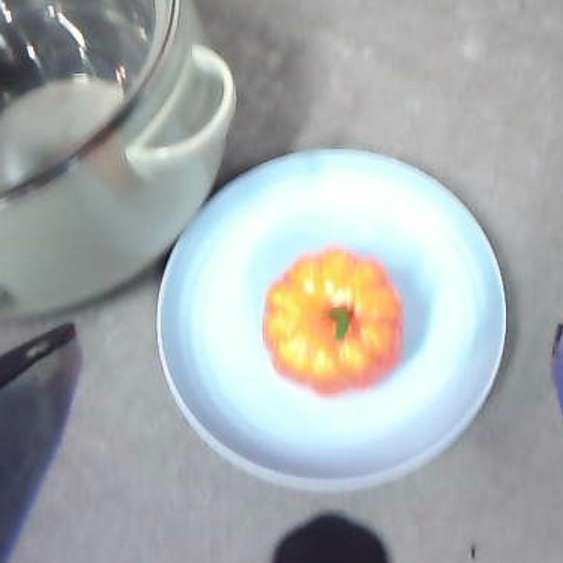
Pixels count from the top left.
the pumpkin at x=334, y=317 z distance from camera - 13.7 in.
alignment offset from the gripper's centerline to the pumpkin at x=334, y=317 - 0.3 in to the right, 4.1 in down.
